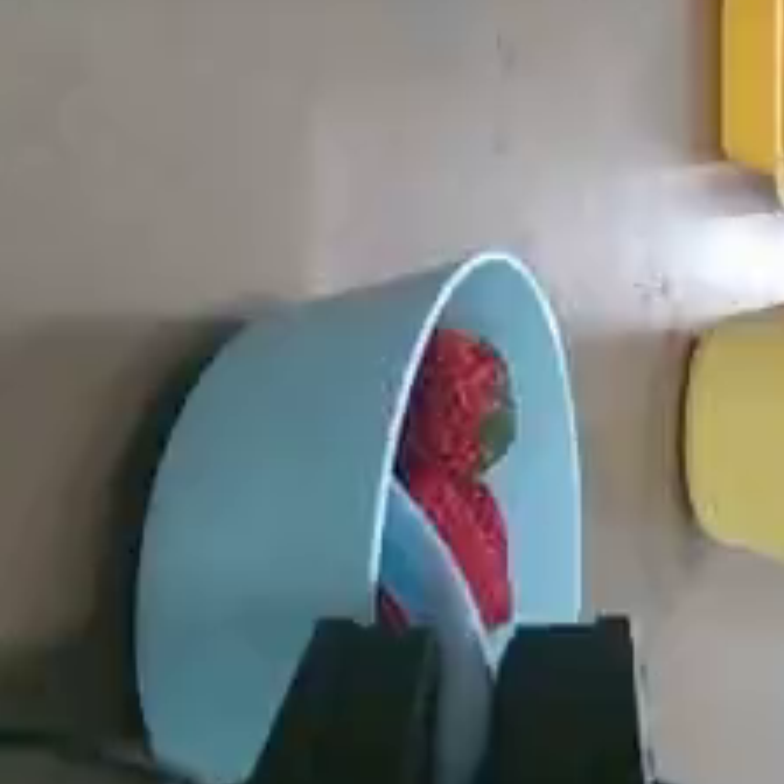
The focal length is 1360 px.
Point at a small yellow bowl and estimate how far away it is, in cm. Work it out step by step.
Position in the image: (754, 418)
Edge pixels: (757, 313), (757, 551)
Span in pixels = 551 - 313 = 238 px
Real span ≈ 10.0 cm
Depth = focal length · real span / span in pixels = 1360 · 10.0 / 238 = 57.1 cm
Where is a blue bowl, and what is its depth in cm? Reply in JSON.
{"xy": [274, 488], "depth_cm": 19.8}
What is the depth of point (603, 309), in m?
0.47
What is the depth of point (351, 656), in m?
0.14
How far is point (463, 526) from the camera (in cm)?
24.5
